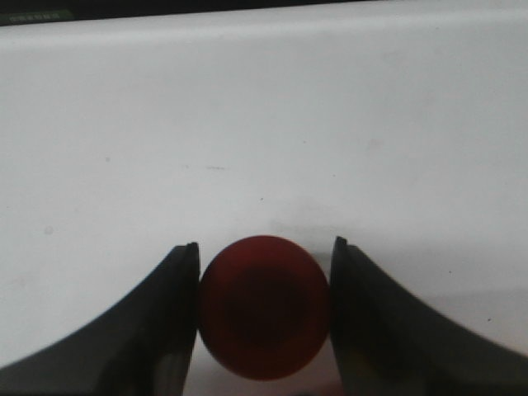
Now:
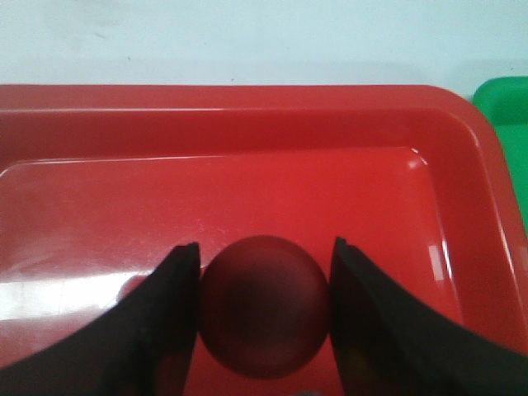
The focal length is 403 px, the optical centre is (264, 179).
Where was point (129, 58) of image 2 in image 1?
hidden
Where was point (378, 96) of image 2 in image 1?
out of view
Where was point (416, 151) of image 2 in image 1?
out of view
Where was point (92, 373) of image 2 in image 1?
on the gripper
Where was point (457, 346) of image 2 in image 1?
on the gripper
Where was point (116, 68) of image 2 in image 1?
hidden
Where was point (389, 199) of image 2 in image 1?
out of view
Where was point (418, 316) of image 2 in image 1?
on the gripper
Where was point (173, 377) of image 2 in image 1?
on the gripper
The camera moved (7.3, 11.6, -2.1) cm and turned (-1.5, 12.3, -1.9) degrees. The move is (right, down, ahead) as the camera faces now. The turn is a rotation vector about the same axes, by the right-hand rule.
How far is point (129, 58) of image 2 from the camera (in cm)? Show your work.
Match in image 1: hidden, so can't triangulate
Estimated depth: about 21.2 cm
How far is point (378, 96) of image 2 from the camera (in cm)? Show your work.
Match in image 1: out of view, so can't triangulate
Estimated depth: about 20.2 cm
